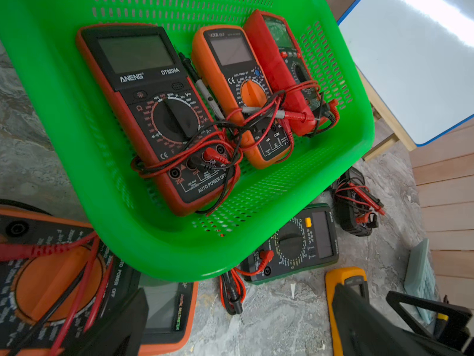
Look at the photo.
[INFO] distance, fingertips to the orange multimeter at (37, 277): 12.7 centimeters.
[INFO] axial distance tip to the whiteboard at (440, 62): 30.0 centimeters.
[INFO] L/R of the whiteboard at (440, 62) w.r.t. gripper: Right.
